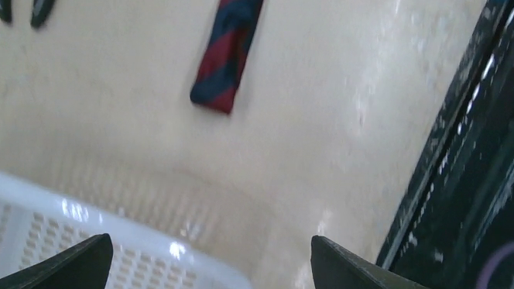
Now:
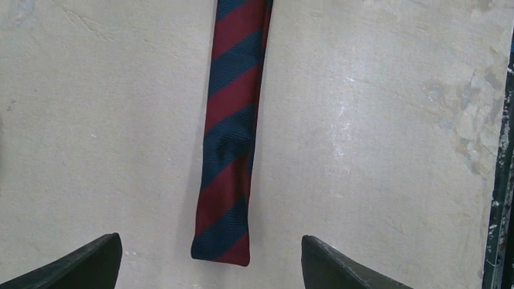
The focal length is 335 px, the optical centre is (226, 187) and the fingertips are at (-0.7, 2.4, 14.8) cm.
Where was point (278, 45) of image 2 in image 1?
out of view
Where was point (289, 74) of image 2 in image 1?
out of view
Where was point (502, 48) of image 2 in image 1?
out of view
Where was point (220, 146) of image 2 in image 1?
[226, 19]
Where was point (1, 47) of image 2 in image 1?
out of view
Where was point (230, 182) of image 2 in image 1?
[227, 45]
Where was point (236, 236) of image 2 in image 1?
[224, 88]
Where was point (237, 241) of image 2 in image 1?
[224, 92]
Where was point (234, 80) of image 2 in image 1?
out of view
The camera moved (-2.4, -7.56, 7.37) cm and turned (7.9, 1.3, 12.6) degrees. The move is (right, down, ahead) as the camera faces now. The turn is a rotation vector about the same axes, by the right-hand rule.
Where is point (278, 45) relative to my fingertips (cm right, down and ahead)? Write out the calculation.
Same point in image 1: out of view, so can't triangulate
Estimated depth ≈ 24.0 cm
Right of the camera = (x - centre x) * depth / focal length = (278 - 226) * 24.0 / 335 = 3.7 cm
Down from the camera = (y - centre y) * depth / focal length = (45 - 187) * 24.0 / 335 = -10.2 cm
Offset = (right, down, depth) - fingertips = (3.7, -10.2, 24.0) - (-0.7, 2.4, 14.8) = (4.4, -12.6, 9.2) cm
Would closing now pinch that exact spot? no
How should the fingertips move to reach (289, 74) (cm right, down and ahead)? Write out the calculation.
Same point in image 1: out of view, so can't triangulate
Estimated depth ≈ 24.1 cm
Right of the camera = (x - centre x) * depth / focal length = (289 - 226) * 24.1 / 335 = 4.5 cm
Down from the camera = (y - centre y) * depth / focal length = (74 - 187) * 24.1 / 335 = -8.1 cm
Offset = (right, down, depth) - fingertips = (4.5, -8.1, 24.1) - (-0.7, 2.4, 14.8) = (5.2, -10.5, 9.3) cm
Would closing now pinch that exact spot? no
